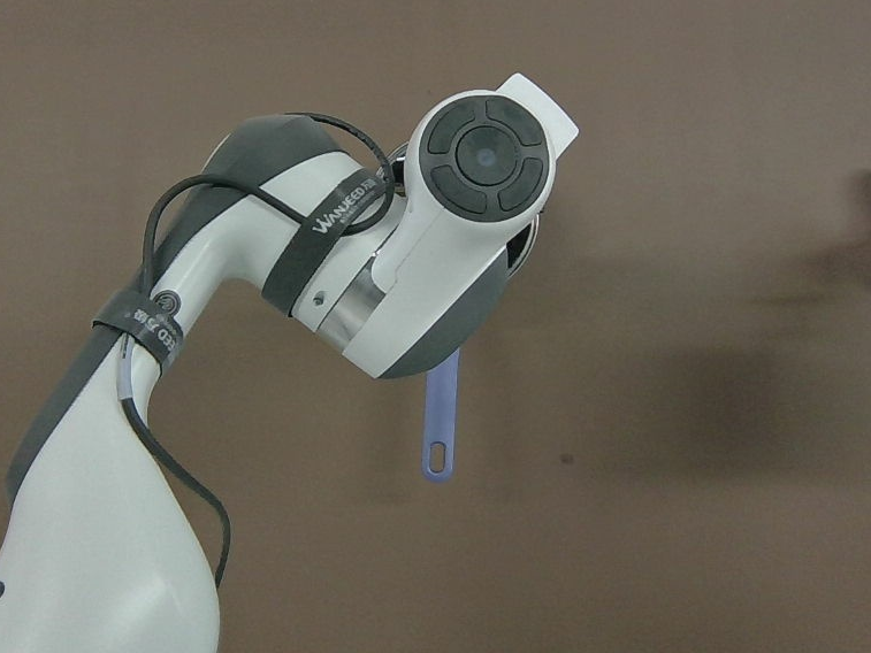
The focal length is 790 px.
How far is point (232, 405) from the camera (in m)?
0.854
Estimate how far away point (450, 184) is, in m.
0.410
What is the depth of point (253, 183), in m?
0.441
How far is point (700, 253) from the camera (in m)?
0.884
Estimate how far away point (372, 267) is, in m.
0.440
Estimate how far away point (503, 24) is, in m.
0.917
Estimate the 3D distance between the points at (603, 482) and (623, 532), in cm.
5.7
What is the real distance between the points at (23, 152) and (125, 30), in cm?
17.9
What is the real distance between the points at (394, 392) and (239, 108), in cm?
36.5
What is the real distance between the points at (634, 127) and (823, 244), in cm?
24.8
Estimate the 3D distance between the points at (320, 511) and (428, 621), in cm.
16.0
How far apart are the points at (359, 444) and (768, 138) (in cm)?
57.2
